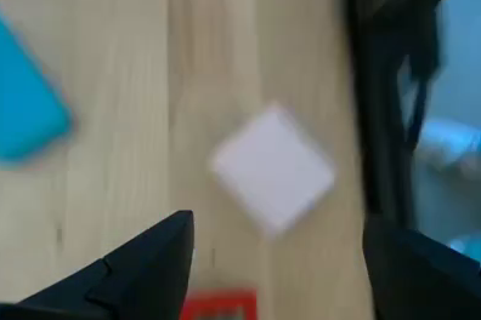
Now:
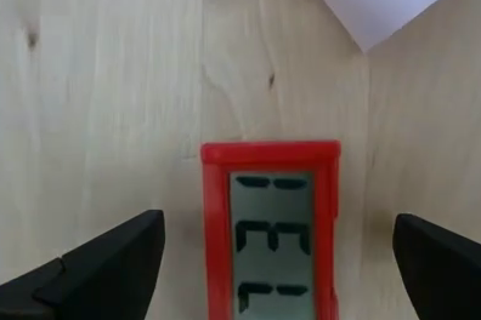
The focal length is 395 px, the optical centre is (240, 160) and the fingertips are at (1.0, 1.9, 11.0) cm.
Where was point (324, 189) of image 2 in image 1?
[250, 318]
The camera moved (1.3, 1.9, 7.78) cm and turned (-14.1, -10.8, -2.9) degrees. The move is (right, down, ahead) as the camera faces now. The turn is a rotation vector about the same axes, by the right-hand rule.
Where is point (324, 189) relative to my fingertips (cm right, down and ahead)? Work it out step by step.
In image 1: (250, 318)
Lens distortion: small, but there's too little parallax to triangulate reliably
Estimated depth ≈ 10.1 cm
Right of the camera = (x − centre x) × depth / focal length = (324 − 240) × 10.1 / 395 = 2.1 cm
Down from the camera = (y − centre y) × depth / focal length = (189 − 160) × 10.1 / 395 = 0.7 cm
From the fingertips = (right, down, depth) − fingertips = (2.1, 0.7, 10.1) − (1.0, 1.9, 11.0) = (1.1, -1.2, -0.9) cm
Would the fingertips close on that exact spot? maybe
